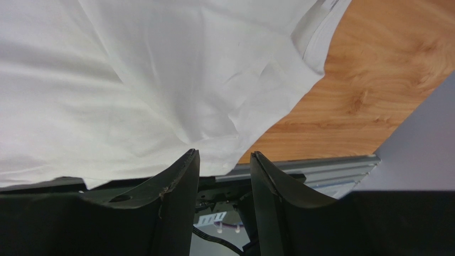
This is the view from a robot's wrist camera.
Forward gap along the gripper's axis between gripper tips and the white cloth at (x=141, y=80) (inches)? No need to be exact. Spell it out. three inches
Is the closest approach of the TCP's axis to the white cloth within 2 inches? no
